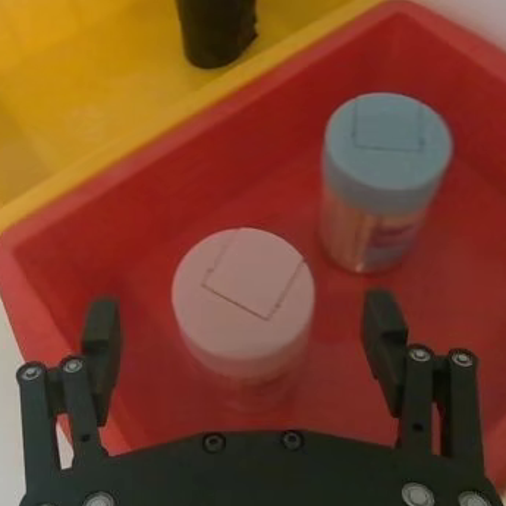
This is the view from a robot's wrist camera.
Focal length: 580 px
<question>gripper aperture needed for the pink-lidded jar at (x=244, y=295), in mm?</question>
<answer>Just about 46 millimetres.</answer>
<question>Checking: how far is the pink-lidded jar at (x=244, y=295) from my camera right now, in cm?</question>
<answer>Roughly 20.0 centimetres from the viewpoint.</answer>
